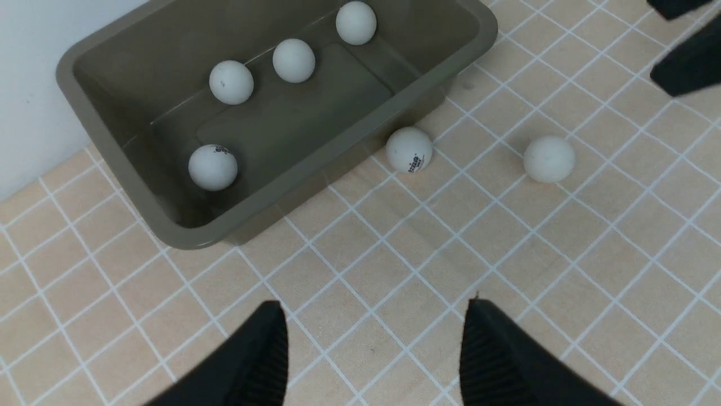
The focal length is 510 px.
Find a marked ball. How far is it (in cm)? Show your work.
Location: (409, 149)
Edge pixels: (388, 161), (429, 137)
Apparent size = sqrt((429 - 388)**2 + (161 - 137)**2) = 48 px
Physical size ~ 4.0 cm
Depth = focal length * physical size / apparent size = 510 * 4.0 / 48 = 42.5 cm
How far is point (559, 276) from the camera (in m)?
0.401
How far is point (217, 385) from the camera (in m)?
0.080
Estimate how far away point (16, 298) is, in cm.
42.1
